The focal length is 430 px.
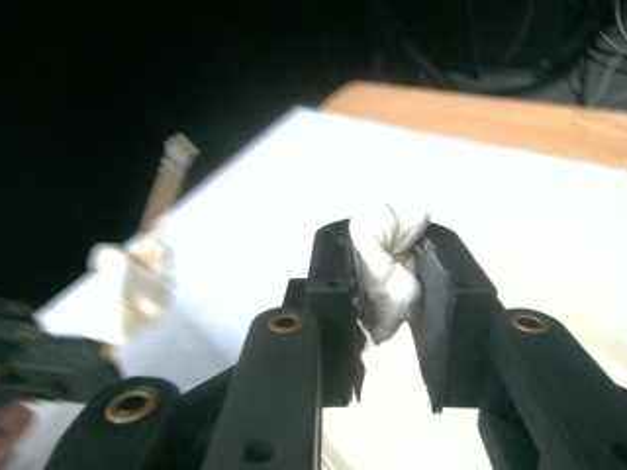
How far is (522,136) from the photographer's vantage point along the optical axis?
1.280 feet

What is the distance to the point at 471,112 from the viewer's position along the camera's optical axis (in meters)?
0.450

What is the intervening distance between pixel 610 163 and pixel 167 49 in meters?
0.994

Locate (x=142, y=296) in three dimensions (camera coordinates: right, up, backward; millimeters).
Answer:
(-64, -23, -163)

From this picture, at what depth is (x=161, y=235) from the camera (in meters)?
0.481

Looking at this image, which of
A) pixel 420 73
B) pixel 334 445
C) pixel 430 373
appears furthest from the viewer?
pixel 420 73

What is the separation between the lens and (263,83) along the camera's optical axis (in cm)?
123.6

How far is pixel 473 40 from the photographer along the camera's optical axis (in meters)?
1.415

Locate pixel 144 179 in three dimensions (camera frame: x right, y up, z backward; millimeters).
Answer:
(-406, 135, -1053)

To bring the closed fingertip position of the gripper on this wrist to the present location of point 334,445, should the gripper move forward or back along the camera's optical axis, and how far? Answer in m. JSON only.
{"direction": "forward", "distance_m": 0.127}

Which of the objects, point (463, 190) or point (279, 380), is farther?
point (463, 190)

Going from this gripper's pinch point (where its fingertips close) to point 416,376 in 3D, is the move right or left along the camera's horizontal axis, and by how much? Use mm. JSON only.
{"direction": "right", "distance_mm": 45}

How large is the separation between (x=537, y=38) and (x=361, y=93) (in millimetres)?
1099

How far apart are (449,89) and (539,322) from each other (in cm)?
158.0

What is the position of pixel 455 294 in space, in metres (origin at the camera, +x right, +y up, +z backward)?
(0.025, -0.010, -0.072)

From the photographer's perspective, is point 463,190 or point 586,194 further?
point 463,190

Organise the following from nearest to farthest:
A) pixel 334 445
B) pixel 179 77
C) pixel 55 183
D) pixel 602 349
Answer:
1. pixel 602 349
2. pixel 334 445
3. pixel 55 183
4. pixel 179 77

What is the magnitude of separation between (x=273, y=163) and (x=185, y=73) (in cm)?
71.0

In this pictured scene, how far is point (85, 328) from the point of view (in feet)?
1.369

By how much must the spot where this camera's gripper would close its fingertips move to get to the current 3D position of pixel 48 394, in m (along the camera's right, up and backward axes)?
(-0.126, -0.060, -0.072)

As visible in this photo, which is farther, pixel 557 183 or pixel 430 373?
pixel 557 183

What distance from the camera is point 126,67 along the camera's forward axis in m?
0.979

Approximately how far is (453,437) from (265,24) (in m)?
1.220

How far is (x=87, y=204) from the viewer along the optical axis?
981 mm

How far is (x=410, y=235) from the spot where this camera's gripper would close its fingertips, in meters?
0.017

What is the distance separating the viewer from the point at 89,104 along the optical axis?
946 millimetres

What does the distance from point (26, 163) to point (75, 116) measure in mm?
137
